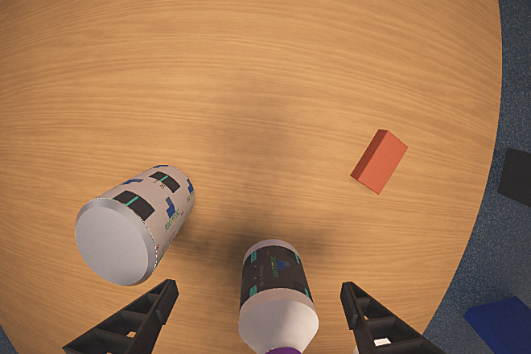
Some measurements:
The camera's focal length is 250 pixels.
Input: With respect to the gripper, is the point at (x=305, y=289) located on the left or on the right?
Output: right
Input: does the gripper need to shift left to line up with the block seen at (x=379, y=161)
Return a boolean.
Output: false
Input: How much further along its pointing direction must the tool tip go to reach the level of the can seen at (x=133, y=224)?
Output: 13 mm
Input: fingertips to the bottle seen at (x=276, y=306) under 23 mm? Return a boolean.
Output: false
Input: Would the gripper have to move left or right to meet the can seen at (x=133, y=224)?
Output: left
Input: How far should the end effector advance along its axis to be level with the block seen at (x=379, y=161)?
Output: 127 mm
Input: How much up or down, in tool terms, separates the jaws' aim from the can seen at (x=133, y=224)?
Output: up 32 mm
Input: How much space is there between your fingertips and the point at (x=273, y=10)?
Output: 248 mm
